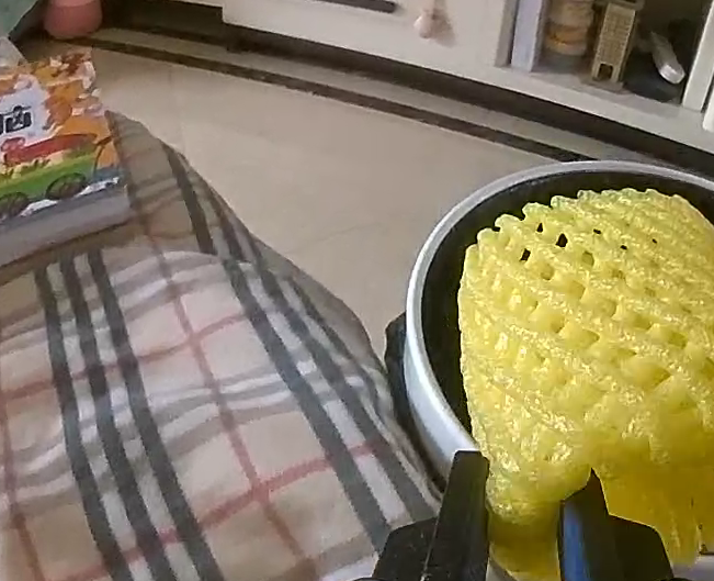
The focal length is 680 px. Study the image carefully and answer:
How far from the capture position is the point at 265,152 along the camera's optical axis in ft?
4.219

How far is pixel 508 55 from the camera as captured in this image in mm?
1278

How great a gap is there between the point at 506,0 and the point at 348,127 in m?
0.399

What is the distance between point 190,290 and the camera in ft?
0.856

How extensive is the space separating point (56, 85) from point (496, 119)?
44.44 inches

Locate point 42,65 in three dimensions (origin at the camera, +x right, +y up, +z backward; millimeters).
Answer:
(-204, 136, -377)

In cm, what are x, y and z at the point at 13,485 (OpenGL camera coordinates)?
(-11.6, -6.1, -19.6)

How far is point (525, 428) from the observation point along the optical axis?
0.338 ft

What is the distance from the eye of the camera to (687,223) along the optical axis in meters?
0.127

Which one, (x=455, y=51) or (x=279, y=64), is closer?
(x=455, y=51)

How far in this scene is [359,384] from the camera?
22.4cm

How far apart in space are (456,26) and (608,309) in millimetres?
1286

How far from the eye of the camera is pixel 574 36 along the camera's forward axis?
4.019 ft

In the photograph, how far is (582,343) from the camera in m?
0.105

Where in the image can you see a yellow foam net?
(633, 365)

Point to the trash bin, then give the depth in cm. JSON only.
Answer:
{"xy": [438, 388], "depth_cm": 20.8}

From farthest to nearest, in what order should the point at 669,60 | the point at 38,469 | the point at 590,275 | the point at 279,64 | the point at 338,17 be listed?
1. the point at 279,64
2. the point at 338,17
3. the point at 669,60
4. the point at 38,469
5. the point at 590,275

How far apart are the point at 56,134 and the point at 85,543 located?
0.715ft

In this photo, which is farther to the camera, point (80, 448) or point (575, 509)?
point (80, 448)
